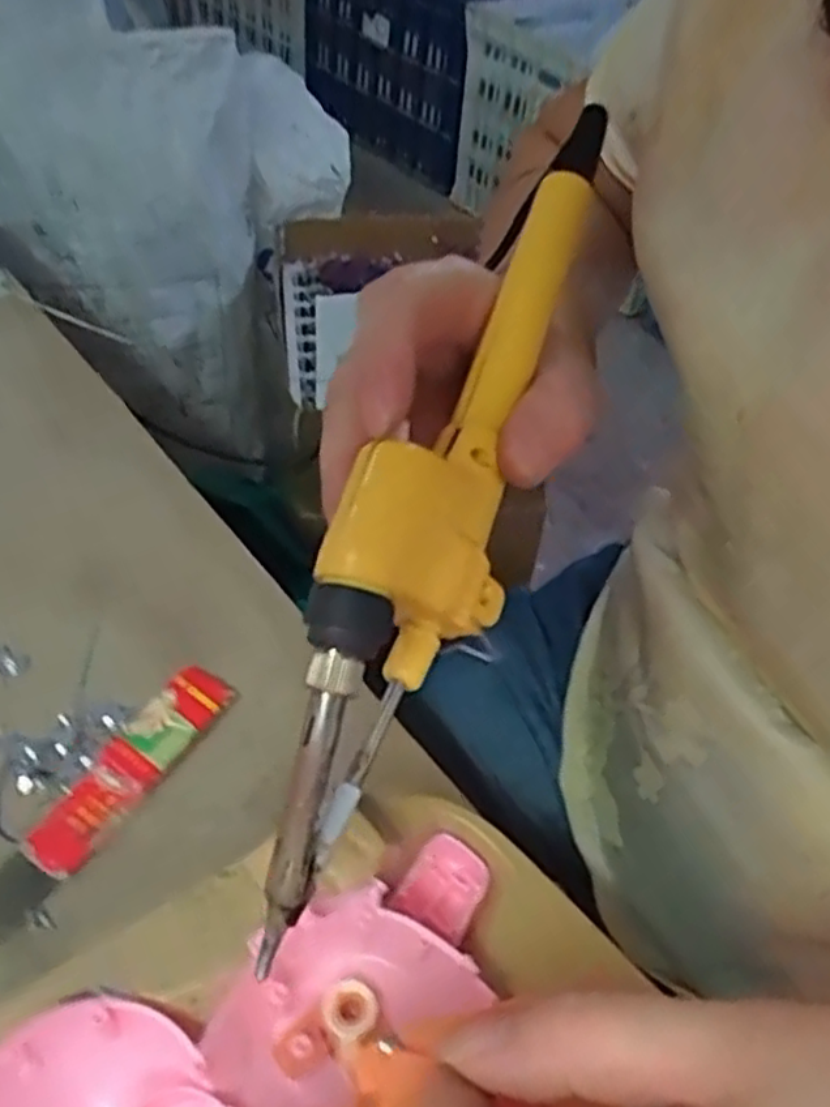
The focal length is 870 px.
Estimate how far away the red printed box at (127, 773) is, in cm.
30.0
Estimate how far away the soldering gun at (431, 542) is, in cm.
21.0
